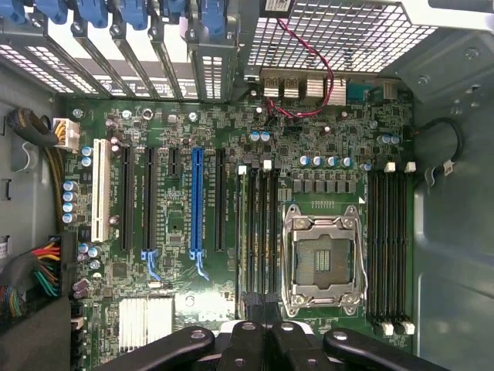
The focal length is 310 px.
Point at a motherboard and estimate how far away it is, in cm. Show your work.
Location: (197, 202)
Edges: (77, 234), (412, 226)
Size in pixels = √((412 − 77)² + (234 − 226)²) = 335 px
True size ≈ 30.9 cm
Depth = focal length × true size ÷ size in pixels = 310 × 30.9 ÷ 335 = 28.6 cm
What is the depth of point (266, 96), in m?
0.267
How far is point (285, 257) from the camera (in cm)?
27.9
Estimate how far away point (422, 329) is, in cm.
28.0
